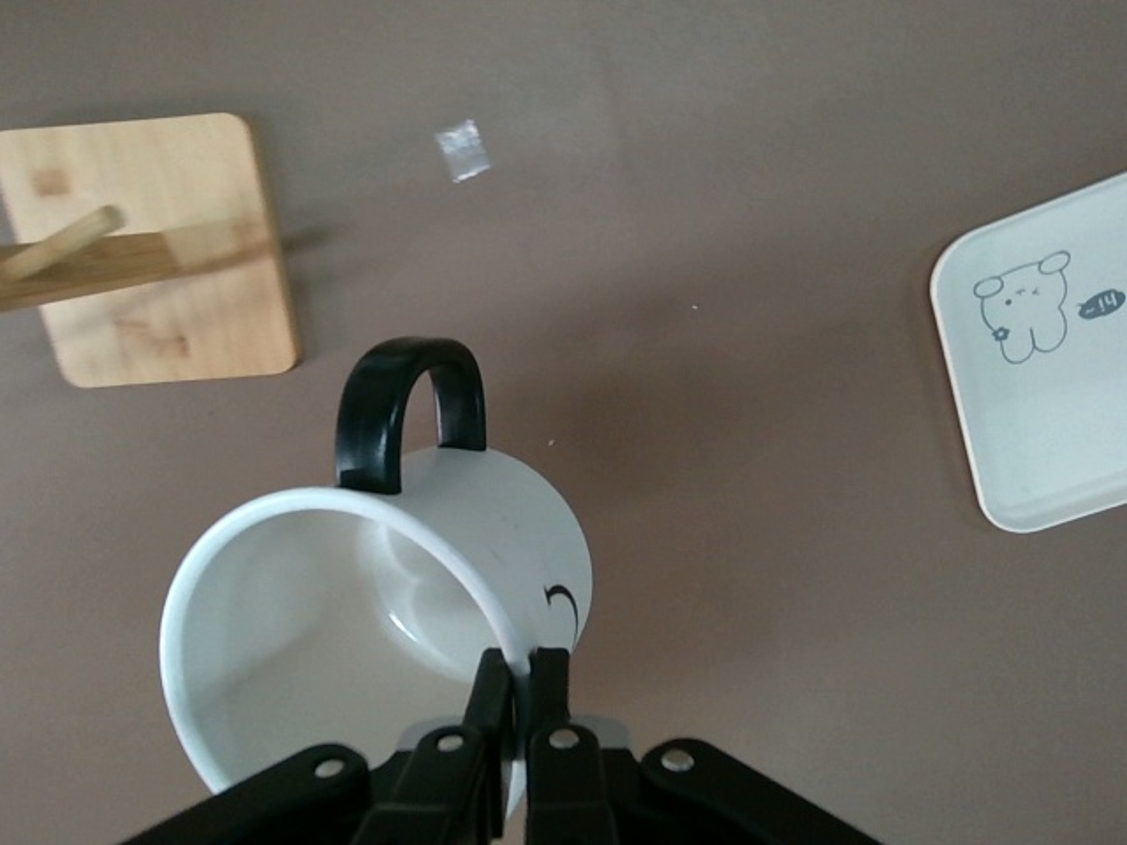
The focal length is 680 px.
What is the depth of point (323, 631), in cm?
19.6
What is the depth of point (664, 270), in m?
0.432
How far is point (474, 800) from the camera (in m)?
0.106
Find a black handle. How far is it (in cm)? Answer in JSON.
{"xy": [381, 379], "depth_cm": 15.0}
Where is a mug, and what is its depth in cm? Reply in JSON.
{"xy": [335, 615], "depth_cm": 20.2}
